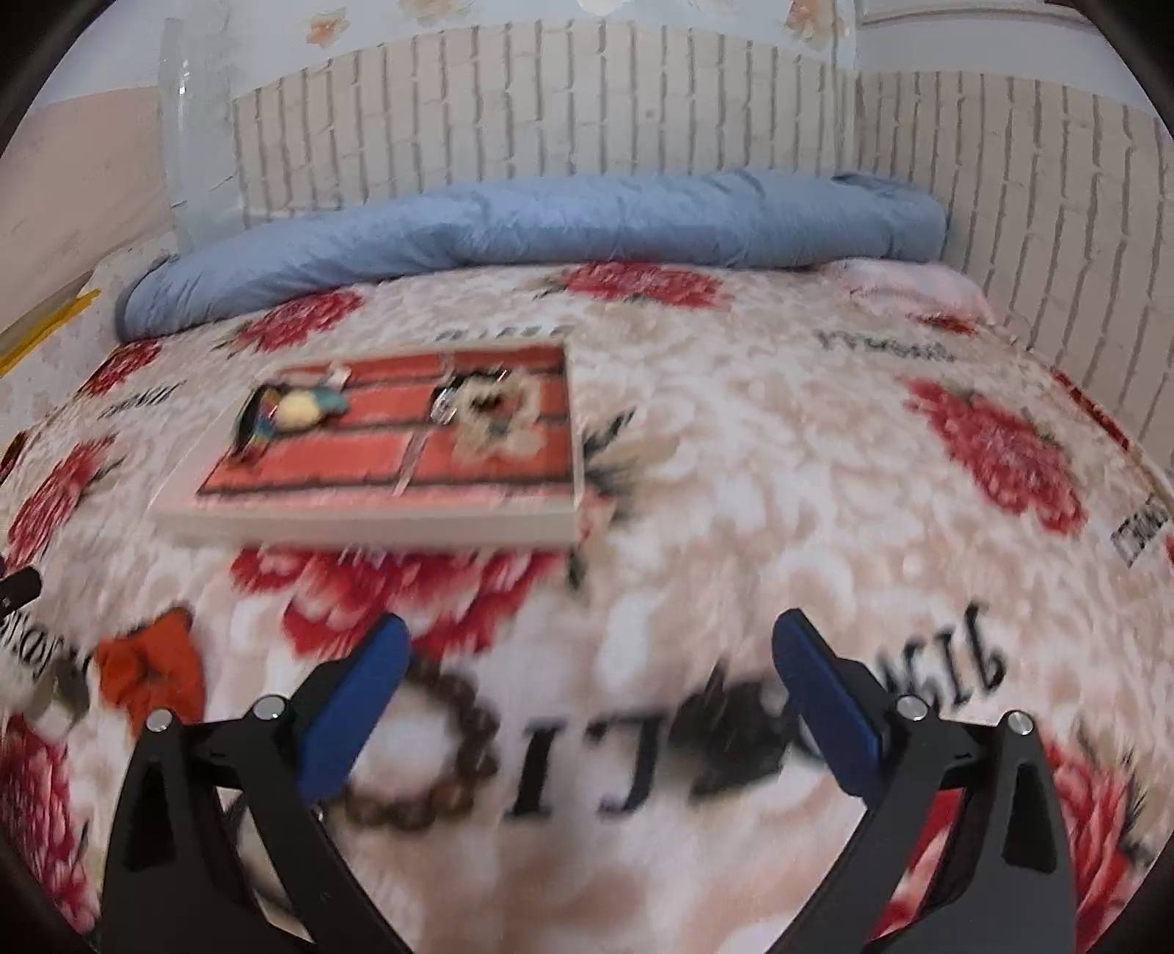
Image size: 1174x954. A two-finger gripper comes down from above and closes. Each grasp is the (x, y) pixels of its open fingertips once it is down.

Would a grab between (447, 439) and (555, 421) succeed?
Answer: Yes

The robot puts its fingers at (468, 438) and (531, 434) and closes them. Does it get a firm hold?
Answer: No

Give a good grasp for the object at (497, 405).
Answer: [[446, 432], [554, 422]]

